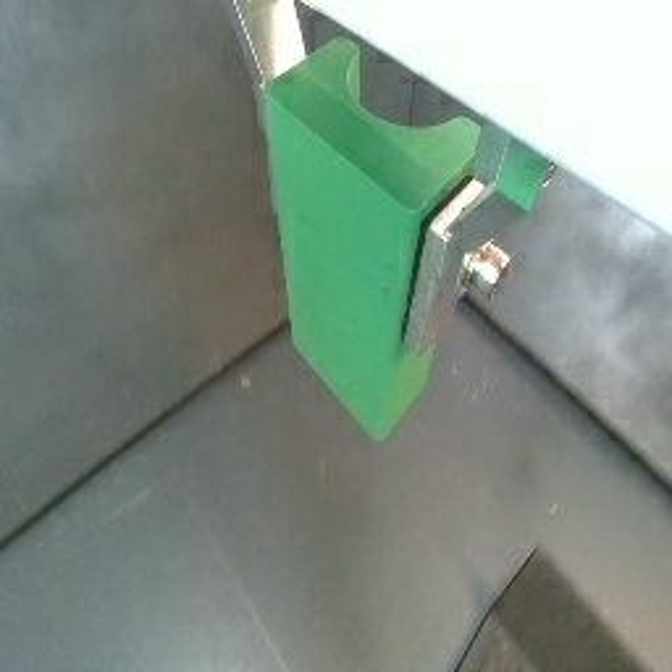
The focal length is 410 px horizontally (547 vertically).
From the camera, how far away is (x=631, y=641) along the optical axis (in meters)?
0.240

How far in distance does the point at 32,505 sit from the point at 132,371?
0.079m

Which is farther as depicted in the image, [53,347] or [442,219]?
[53,347]

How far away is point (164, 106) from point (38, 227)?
0.096m

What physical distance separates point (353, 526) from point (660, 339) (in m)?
0.238

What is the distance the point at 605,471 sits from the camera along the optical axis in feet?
0.959

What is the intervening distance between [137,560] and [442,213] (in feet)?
0.755

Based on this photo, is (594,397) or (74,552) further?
(594,397)

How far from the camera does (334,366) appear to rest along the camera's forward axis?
0.192 metres

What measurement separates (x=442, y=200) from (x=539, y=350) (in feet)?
0.826

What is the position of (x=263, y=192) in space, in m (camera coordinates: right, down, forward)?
(-0.049, -0.083, 0.312)

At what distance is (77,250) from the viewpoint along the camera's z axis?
0.248 metres

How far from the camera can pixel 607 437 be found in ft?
1.004

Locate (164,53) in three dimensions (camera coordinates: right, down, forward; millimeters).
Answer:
(-109, -142, 270)

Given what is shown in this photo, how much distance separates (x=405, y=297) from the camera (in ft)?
0.444

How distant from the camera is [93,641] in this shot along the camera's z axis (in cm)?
22.0

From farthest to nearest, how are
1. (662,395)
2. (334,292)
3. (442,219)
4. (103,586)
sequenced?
(662,395) > (103,586) > (334,292) > (442,219)

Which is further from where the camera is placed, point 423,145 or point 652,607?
point 652,607

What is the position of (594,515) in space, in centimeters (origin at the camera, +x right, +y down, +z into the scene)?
(18.1, 9.0, 27.6)

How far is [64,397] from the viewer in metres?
0.247

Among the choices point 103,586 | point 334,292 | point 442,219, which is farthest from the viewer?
point 103,586

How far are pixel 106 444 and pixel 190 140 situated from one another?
162 mm

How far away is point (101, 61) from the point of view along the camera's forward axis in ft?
0.822
